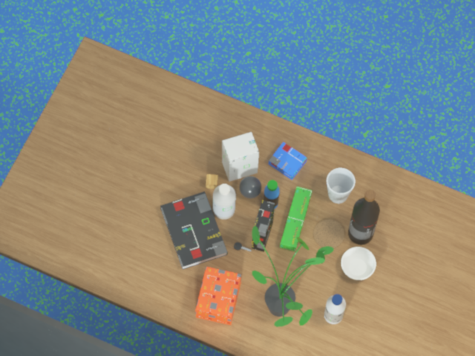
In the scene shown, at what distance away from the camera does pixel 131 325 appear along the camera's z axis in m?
5.316

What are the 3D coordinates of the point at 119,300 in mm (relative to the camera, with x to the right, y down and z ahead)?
(-340, 353, 4447)

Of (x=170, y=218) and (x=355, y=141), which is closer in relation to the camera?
(x=170, y=218)

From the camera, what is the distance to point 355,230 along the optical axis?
443.4 centimetres

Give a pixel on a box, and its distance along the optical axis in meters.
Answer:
[287,160], 4.593 meters

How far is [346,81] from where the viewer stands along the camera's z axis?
5.690 meters

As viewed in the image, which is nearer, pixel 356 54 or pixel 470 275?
pixel 470 275

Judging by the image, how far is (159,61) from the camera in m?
5.711

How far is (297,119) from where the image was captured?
18.463 ft

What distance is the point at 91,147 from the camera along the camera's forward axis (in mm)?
4632

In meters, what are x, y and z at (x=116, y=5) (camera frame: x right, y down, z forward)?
(-0.454, -0.650, 5.800)

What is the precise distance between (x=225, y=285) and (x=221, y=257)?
137 mm

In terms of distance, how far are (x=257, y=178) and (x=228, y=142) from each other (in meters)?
0.155

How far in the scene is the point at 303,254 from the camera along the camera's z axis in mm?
4510

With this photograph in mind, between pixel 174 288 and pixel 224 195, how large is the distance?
31.1cm

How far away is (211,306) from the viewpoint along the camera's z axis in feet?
14.314

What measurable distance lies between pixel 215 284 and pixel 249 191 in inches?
12.25

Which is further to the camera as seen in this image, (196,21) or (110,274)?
(196,21)
